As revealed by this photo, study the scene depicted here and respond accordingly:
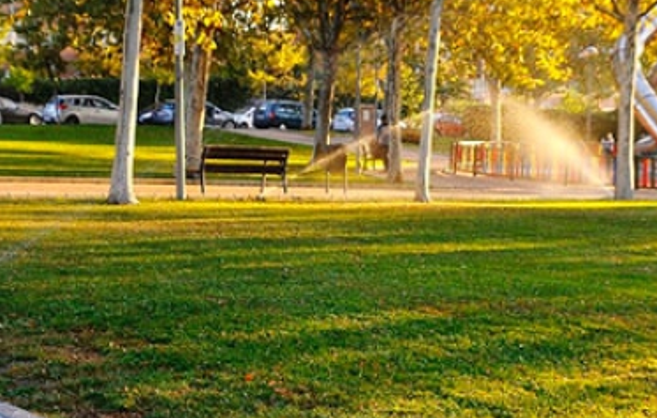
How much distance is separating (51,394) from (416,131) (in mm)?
44418

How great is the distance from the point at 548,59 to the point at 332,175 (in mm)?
10866

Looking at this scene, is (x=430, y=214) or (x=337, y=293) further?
(x=430, y=214)

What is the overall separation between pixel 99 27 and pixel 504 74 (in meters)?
16.9

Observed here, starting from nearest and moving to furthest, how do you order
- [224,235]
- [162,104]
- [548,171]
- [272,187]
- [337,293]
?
[337,293] → [224,235] → [272,187] → [548,171] → [162,104]

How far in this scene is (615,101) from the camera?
47.2m

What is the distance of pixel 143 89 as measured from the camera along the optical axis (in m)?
63.9

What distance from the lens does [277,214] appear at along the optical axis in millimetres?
17375

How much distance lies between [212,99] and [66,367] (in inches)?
2346

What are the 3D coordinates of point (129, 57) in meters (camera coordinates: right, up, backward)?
(-3.34, 2.55, -18.29)

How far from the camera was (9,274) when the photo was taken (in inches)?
414

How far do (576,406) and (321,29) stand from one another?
98.5ft

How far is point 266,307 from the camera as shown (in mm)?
8832

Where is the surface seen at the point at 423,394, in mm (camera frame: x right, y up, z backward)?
(552, -1072, -6286)

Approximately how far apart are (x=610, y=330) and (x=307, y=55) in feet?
138

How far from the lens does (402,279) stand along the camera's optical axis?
33.9ft

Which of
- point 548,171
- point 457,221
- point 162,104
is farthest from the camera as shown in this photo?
point 162,104

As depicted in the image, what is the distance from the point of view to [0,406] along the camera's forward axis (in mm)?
6151

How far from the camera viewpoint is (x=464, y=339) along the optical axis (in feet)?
25.1

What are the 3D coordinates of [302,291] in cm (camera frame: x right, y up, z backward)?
(-23, -73, -959)

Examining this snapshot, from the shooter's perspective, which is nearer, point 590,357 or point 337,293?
point 590,357

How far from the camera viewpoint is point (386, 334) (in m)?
7.85

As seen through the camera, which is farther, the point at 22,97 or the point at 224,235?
the point at 22,97
